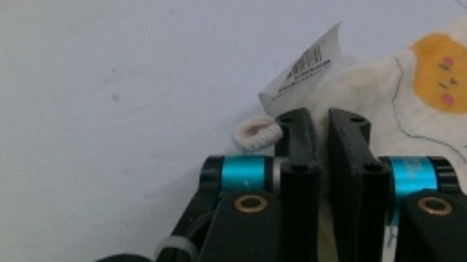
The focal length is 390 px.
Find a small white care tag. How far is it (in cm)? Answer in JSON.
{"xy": [281, 97], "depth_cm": 12.1}
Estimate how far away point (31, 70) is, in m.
0.14
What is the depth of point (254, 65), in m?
0.15
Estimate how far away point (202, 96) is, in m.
0.14
